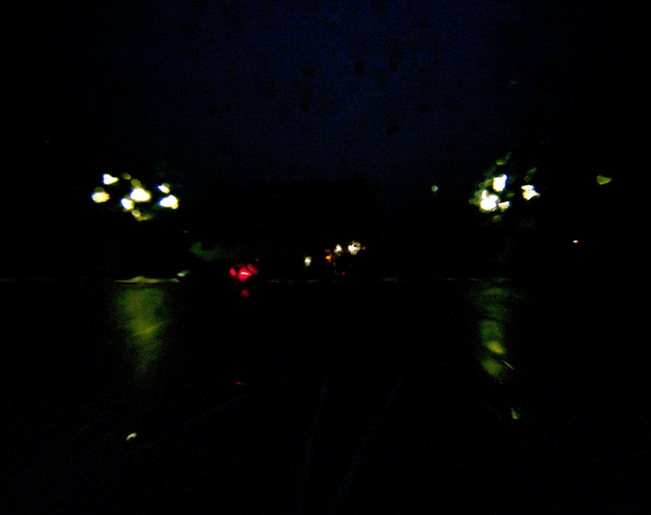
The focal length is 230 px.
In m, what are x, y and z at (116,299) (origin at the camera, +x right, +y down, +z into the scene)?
(-8.49, 1.57, 9.21)

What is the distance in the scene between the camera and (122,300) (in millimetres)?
8840

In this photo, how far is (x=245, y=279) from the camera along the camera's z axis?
1293 cm

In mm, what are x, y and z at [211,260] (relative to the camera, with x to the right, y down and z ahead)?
(-10136, 48, 20013)

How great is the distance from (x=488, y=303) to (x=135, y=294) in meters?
15.0

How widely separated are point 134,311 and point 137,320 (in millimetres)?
1175

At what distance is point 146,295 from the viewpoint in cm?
1031

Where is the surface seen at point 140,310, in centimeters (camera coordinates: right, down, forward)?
(-595, 160, 729)

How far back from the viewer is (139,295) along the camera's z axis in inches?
391

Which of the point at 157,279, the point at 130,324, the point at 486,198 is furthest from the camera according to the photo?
the point at 486,198

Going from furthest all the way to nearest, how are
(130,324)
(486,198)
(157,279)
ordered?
1. (486,198)
2. (157,279)
3. (130,324)

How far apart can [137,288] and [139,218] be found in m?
15.6

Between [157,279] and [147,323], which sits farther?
[157,279]

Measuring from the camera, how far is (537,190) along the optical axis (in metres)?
18.6

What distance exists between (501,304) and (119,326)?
38.8ft

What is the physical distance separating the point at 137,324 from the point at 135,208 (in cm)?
2139

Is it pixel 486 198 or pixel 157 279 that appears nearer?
pixel 157 279

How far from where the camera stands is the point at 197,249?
2010 centimetres

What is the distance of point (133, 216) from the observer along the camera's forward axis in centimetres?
2305

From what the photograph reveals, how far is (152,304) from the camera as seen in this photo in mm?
8244

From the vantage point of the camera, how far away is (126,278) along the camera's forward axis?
62.8 feet

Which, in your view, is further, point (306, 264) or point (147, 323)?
point (306, 264)

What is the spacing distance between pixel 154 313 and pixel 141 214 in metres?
22.3
